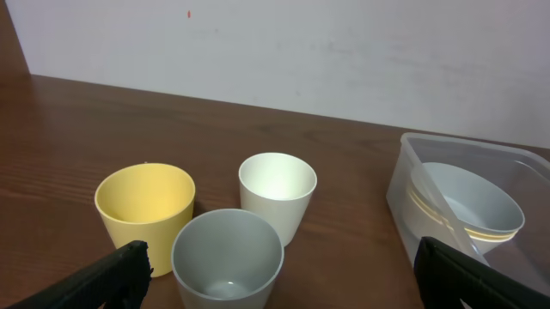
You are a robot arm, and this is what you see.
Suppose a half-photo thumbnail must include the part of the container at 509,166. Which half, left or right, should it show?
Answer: Right
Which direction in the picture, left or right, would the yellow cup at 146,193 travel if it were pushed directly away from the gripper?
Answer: Left
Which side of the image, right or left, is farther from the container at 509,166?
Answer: Left
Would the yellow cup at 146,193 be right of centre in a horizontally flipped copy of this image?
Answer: Yes
